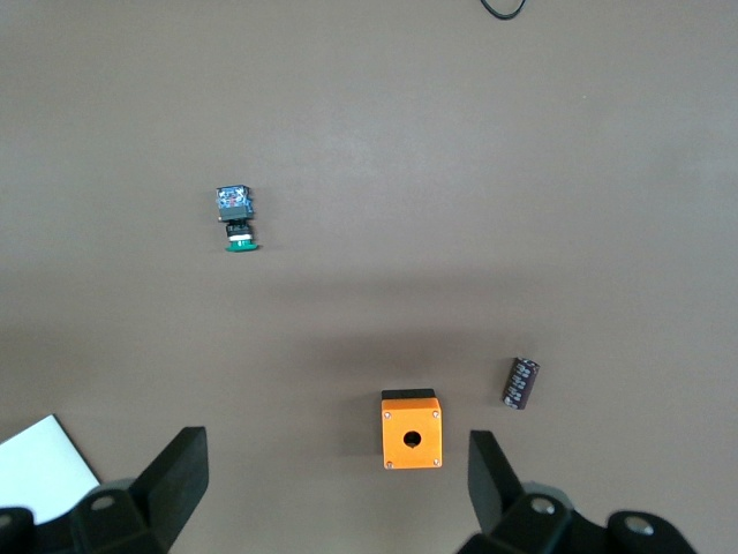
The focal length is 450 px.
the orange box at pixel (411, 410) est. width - 7.1 cm
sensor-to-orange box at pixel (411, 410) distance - 54.4 cm
